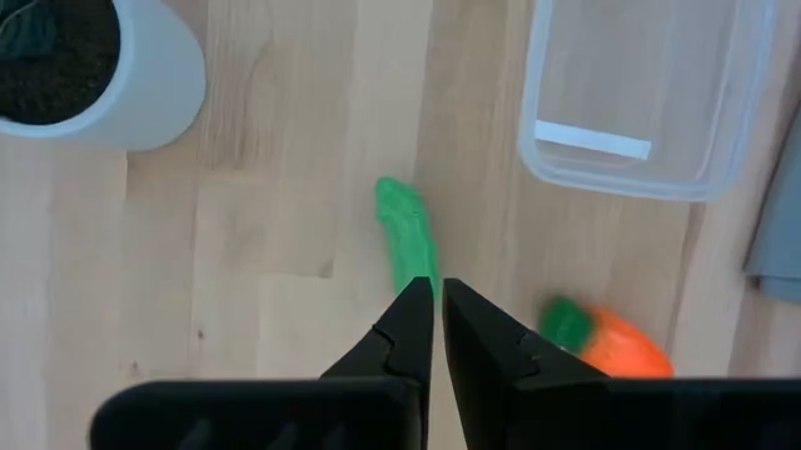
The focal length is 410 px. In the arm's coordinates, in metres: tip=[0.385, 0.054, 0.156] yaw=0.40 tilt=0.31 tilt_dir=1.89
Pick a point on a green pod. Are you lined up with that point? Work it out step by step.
Green pod: pixel (407, 240)
Going straight down, the gripper lands at: (414, 249)
Error right in the picture ≈ -0.004 m
Error up in the picture ≈ 0.005 m
Picture right, in the arm's axes = (cos(yaw), sin(yaw)) = (cos(0.40), sin(0.40)) = (0.921, 0.389)
Picture up, in the arm's axes = (-sin(yaw), cos(yaw)) = (-0.389, 0.921)
Move = error right × picture right + error up × picture up = -0.004 × (0.921, 0.389) + 0.005 × (-0.389, 0.921) = (-0.006, 0.003) m
Target = tip + move = (0.385, 0.054) + (-0.006, 0.003) = (0.379, 0.057) m
Distance to move = √((-0.006)² + 0.003²) = 0.007 m
Lined up (within 0.02 m)? 0.007 < 0.02, so yes
